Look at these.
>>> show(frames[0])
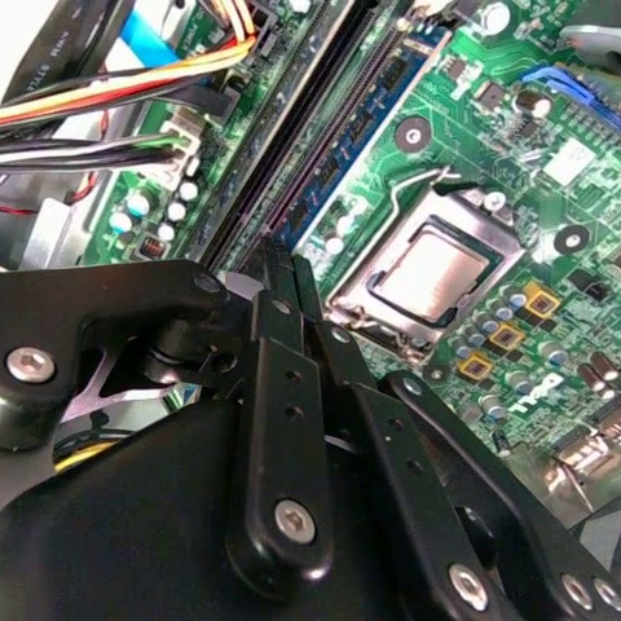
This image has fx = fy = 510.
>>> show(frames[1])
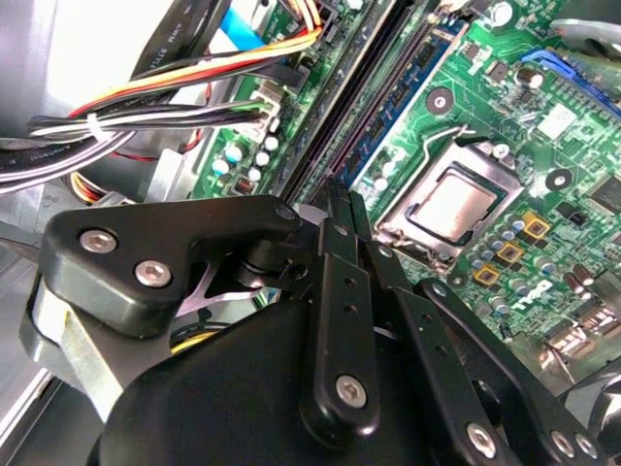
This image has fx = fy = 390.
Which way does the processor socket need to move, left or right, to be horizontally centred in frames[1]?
left
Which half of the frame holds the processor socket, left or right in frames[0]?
right
